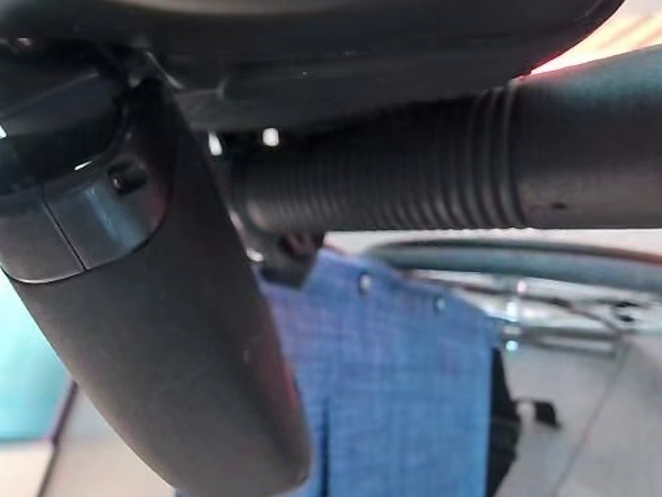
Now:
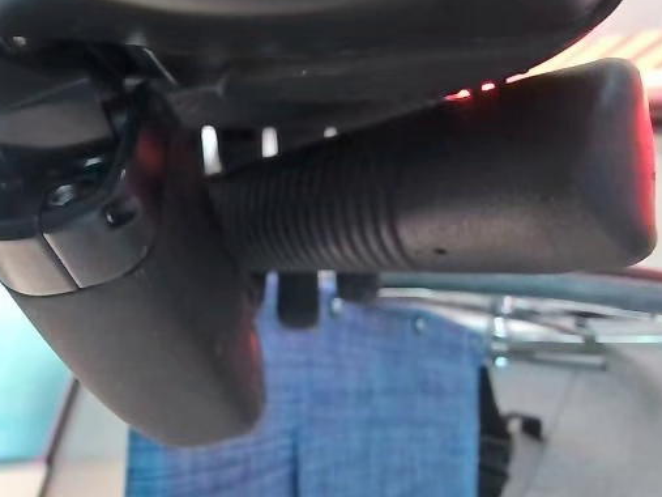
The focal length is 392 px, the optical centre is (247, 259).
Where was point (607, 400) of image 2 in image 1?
[619, 387]
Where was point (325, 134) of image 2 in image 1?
hidden
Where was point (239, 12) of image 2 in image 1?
on the gripper
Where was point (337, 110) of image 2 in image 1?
on the gripper
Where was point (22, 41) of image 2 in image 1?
on the gripper
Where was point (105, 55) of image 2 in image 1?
on the gripper
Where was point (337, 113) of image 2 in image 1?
on the gripper
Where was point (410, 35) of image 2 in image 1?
on the gripper
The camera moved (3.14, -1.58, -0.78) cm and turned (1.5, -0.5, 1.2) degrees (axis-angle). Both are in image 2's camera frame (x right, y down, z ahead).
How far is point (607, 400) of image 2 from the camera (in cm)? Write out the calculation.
Same point in image 1: (619, 387)
Lens distortion: small
Without the rotation = (619, 387) rotated by (-1.5, 0.5, -1.2) degrees = (632, 392)
Shift in x = 632 − 607 = 25 px
Pixels from centre = 632 − 247 = 385 px
Depth = (focal length × move right − pixels from centre × move ahead) ÷ shift = (392 × 3.14 − 385 × (-0.78)) ÷ 25 = (1230.88 − (-300.3)) ÷ 25 = 1531.18 ÷ 25 = 61.2 cm
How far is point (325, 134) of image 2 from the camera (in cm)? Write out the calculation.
Same point in image 1: hidden, so can't triangulate
Estimated depth ≈ 8.8 cm
